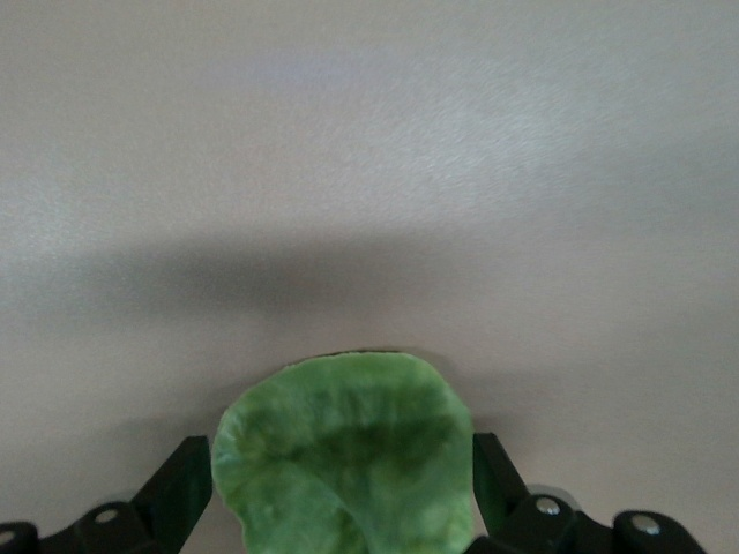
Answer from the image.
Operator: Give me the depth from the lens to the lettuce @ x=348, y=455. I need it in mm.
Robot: 148 mm
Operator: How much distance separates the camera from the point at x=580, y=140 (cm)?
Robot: 15.1 cm
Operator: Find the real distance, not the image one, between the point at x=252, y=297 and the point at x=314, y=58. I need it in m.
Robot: 0.084 m
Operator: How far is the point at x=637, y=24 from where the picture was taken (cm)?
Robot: 14.3 cm
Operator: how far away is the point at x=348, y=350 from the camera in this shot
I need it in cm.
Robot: 16.4 cm
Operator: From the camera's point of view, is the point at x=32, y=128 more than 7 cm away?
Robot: Yes
